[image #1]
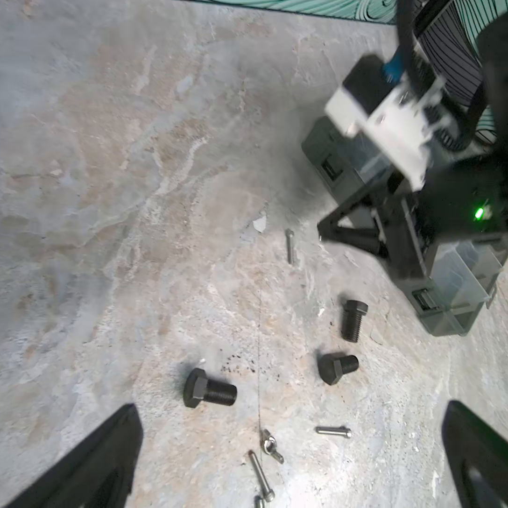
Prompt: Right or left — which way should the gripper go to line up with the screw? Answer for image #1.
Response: Right

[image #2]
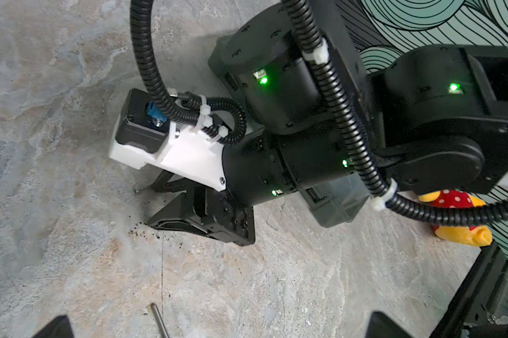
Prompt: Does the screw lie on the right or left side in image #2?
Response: Left

